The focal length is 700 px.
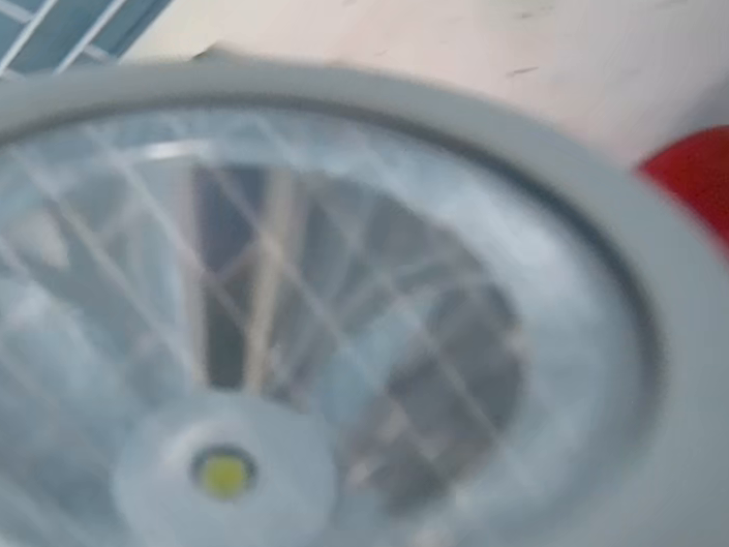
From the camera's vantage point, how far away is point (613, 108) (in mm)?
283

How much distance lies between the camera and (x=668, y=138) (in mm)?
269

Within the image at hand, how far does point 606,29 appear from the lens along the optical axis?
293 millimetres

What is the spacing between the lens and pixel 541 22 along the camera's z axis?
12.20 inches
